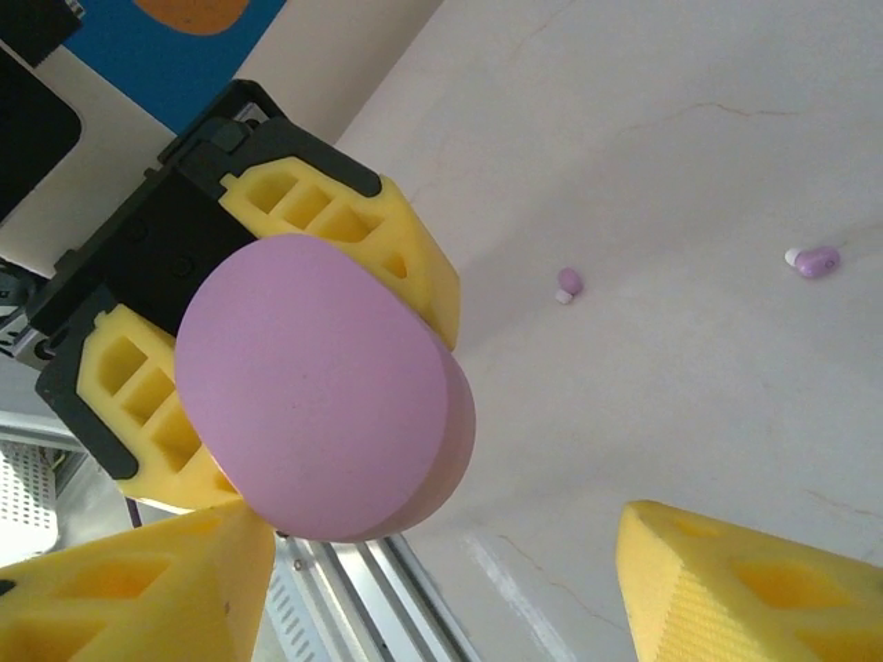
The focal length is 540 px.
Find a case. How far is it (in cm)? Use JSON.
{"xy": [324, 386], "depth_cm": 8.4}
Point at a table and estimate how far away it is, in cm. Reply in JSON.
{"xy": [662, 124], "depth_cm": 42.8}
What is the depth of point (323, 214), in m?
0.12
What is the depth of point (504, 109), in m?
0.54
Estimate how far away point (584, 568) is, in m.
0.34
